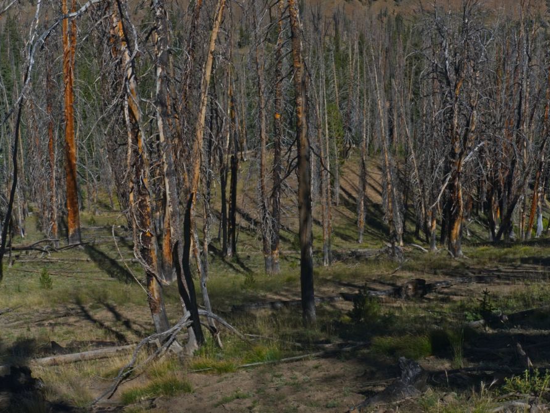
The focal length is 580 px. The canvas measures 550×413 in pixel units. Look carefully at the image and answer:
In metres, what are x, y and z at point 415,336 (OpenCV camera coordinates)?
(1.92, 1.77, 7.92)

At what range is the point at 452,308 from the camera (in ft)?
37.2

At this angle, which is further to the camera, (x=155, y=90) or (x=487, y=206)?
(x=487, y=206)

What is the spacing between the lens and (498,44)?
34112mm

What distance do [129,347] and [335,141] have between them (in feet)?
113

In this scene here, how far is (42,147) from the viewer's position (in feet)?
86.8

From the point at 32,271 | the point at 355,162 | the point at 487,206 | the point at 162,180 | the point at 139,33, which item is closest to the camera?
the point at 139,33

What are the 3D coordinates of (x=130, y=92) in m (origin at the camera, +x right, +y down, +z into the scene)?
(-1.96, -1.54, 7.80)

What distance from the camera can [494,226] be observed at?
90.9 feet

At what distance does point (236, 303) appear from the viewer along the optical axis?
47.9ft

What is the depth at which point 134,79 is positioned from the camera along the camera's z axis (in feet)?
26.3

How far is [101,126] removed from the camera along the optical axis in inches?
398

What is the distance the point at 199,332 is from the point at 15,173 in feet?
21.0

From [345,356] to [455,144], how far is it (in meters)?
12.7

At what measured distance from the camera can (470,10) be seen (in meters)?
17.9

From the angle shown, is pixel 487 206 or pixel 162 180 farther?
pixel 487 206

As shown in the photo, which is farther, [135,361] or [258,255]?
[258,255]

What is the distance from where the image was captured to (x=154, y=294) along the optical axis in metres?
8.81

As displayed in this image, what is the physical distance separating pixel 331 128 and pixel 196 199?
33.6 meters

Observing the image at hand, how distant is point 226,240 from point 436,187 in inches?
414

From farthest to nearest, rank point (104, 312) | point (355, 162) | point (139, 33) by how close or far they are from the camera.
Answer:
point (355, 162)
point (104, 312)
point (139, 33)

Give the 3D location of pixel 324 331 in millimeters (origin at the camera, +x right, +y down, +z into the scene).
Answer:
(865, 2167, 10057)

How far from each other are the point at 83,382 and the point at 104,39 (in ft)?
15.8
